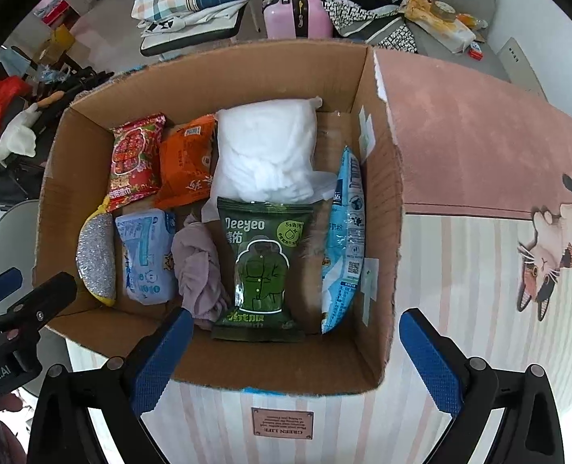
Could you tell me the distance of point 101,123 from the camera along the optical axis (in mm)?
234

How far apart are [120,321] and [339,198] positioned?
0.851 feet

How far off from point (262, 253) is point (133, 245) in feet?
0.451

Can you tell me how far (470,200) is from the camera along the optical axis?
0.234 meters

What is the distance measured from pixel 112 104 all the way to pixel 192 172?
141mm

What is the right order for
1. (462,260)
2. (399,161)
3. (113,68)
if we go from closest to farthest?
(399,161) → (462,260) → (113,68)

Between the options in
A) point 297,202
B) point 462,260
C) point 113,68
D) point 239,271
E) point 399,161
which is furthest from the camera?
point 113,68

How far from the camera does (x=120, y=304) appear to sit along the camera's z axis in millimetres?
254

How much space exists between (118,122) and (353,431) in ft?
1.584

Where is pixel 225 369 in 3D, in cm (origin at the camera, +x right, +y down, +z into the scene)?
(-4.3, 9.5, 15.1)

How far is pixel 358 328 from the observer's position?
199 mm

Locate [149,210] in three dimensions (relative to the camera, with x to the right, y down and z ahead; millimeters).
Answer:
(-140, -23, 228)

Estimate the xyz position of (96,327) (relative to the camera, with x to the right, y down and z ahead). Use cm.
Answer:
(-19.5, 9.5, 18.6)

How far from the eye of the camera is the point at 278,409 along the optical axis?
23.4 cm

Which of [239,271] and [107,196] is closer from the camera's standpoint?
[239,271]

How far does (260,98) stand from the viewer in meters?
0.228

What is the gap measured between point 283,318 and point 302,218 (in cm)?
8.6

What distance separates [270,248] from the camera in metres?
0.195

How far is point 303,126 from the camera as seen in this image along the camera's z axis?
0.645 ft

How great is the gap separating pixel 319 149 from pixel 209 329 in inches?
8.17

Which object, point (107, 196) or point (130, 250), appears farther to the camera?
point (107, 196)

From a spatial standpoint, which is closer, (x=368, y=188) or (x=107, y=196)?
(x=368, y=188)

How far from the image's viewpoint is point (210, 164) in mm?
249
